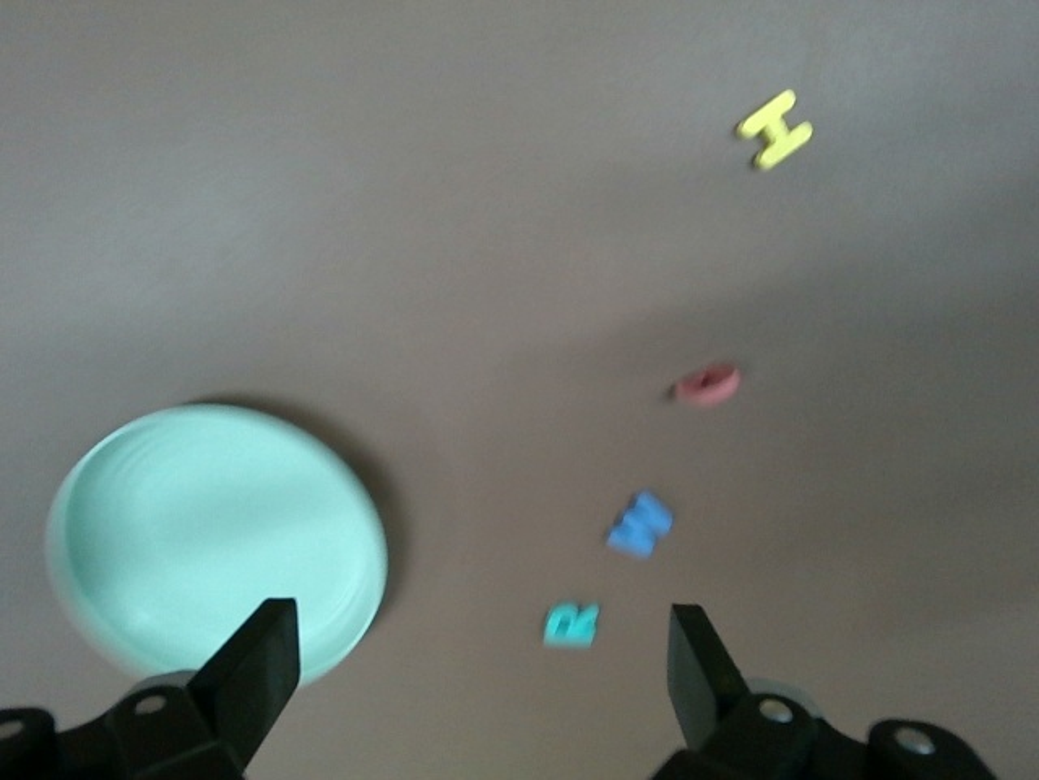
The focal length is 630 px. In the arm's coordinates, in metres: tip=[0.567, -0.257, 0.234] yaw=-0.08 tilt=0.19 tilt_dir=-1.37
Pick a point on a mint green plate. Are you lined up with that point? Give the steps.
Mint green plate: pixel (203, 512)
Going straight down, the gripper lands at: (487, 397)
Error right in the image: about -0.184 m
Error up in the image: about -0.069 m
Image right, in the arm's axes = (cos(yaw), sin(yaw)) = (cos(-0.08), sin(-0.08)) = (0.997, -0.080)
Image up, in the arm's axes = (-sin(yaw), cos(yaw)) = (0.080, 0.997)
Move = error right * image right + error up * image up = -0.184 * (0.997, -0.080) + (-0.069) * (0.080, 0.997) = (-0.189, -0.054) m
Target = tip + move = (0.567, -0.257) + (-0.189, -0.054) = (0.378, -0.311) m
Length of the move = sqrt((-0.189)^2 + (-0.054)^2) = 0.197 m
Lined up (within 0.02 m)? 0.197 >= 0.02, so no
